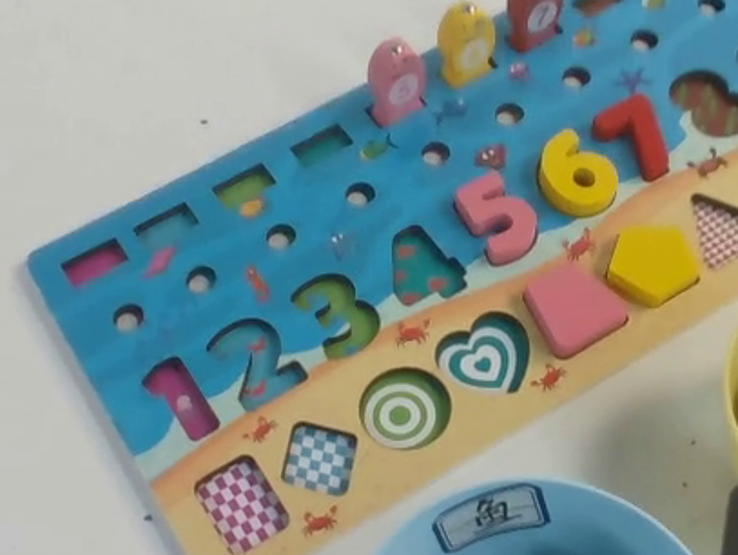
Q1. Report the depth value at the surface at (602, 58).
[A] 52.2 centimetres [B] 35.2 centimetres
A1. A

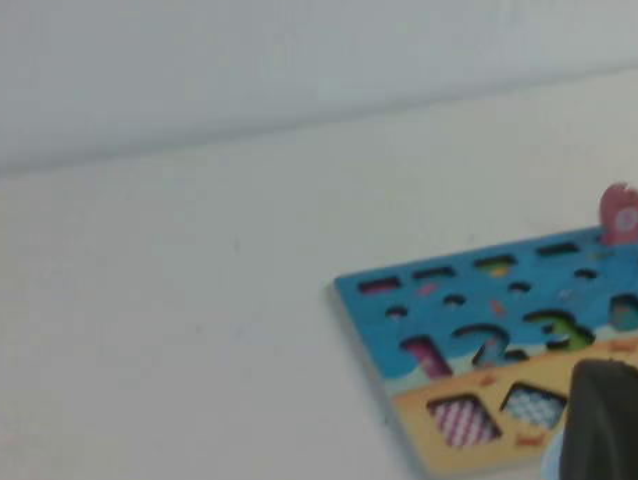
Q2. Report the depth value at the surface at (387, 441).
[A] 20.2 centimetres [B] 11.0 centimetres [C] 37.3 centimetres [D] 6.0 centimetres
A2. C

